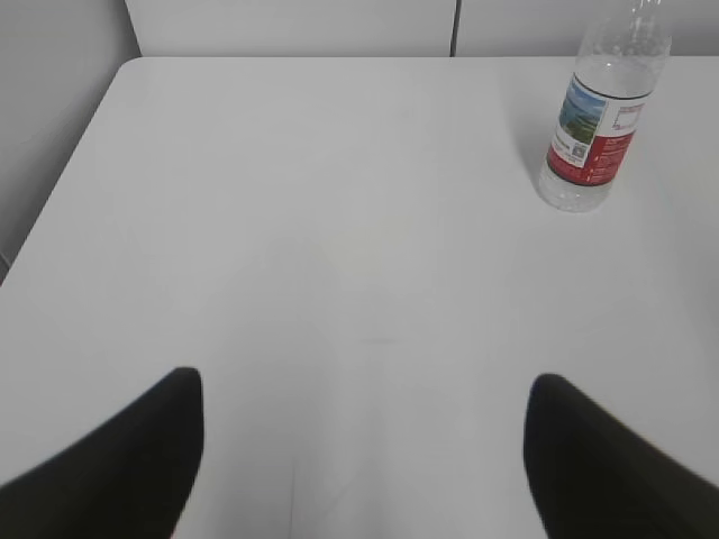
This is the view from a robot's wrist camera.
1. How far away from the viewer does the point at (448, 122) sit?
58.3 cm
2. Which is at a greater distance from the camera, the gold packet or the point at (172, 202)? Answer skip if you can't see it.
skip
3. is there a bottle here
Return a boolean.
true
